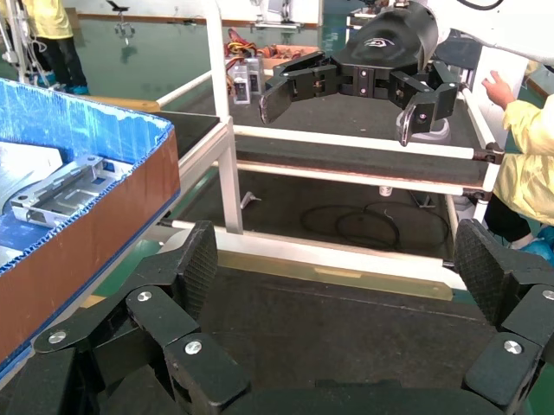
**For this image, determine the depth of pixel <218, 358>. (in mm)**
approximately 82 mm

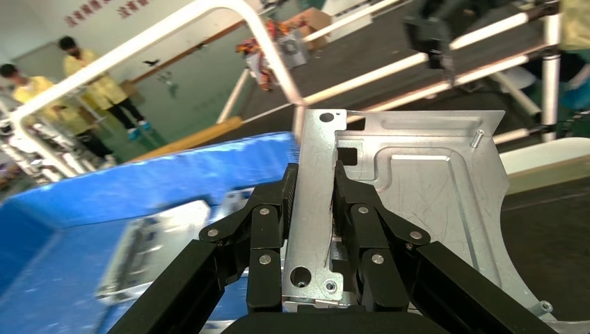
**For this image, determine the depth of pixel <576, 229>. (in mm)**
approximately 405 mm

